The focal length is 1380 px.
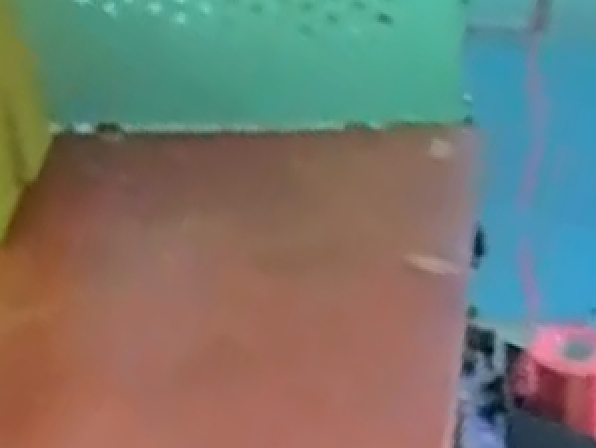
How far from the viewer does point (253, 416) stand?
2.863 ft

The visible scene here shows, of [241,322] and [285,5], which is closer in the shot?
[241,322]

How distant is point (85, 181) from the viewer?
1207mm

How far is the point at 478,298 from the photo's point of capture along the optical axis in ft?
7.43

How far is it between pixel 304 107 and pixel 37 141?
370 millimetres

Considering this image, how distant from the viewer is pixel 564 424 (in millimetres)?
1934

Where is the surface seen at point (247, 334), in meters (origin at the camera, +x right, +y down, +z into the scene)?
(-0.033, 0.072, 0.899)

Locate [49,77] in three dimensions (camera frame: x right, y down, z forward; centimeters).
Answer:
(-27.1, -15.9, 148.2)

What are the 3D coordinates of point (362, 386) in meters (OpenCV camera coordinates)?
(0.044, 0.111, 0.950)

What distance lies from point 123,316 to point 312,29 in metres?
0.45

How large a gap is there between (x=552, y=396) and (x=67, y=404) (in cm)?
118.5

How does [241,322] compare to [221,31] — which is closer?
[241,322]

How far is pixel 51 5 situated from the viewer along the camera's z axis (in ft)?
4.58

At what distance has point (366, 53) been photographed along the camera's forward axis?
1.41 meters

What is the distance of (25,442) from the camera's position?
84.2 cm

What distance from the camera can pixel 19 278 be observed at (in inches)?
41.14

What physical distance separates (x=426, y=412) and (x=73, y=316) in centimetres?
26.3

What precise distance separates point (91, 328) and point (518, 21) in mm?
910

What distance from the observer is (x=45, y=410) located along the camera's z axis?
873 millimetres

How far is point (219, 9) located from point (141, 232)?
305mm

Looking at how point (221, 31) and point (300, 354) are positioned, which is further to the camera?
point (221, 31)
